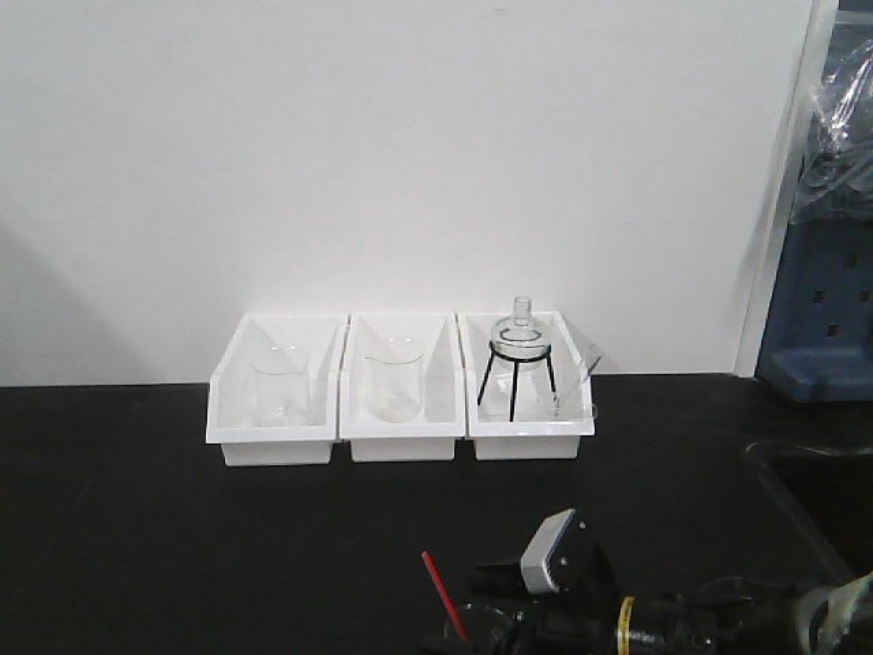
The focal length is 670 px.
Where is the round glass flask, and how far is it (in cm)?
(523, 335), 89.3 cm
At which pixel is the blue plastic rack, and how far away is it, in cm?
(816, 347), 101.6 cm
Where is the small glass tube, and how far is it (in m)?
(584, 375), 0.837 m
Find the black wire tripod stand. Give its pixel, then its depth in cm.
(514, 374), 102.0 cm
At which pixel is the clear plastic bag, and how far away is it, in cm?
(836, 183), 85.3 cm
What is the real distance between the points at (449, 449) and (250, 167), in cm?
46.0
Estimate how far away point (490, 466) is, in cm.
85.5
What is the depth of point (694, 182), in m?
0.946
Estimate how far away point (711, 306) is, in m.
1.028
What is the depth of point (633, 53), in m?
0.871
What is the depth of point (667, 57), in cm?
87.4
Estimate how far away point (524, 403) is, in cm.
97.8
